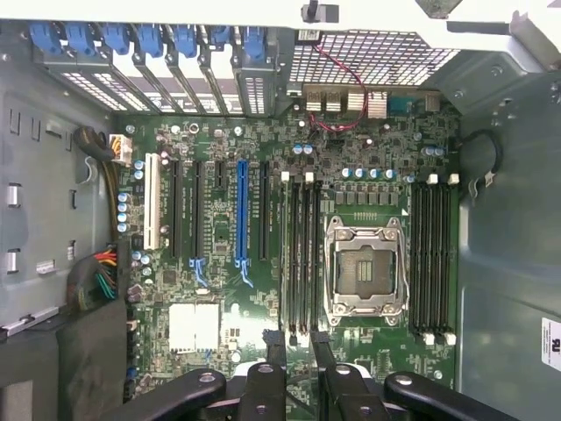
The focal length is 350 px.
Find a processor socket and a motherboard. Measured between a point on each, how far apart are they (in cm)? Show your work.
Processor socket: pixel (365, 276), depth ≈ 33.2 cm
Motherboard: pixel (264, 224), depth ≈ 32.9 cm
Difference across the image ≈ 10.9 cm
Depth difference = 33.2 - 32.9 = 0.3 cm
Straight-line distance = √(difference across the image² + depth difference²) = √(10.9² + 0.3²) = 10.9 cm
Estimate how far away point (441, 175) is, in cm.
32.1
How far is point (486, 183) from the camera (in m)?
0.298
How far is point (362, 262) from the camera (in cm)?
33.1
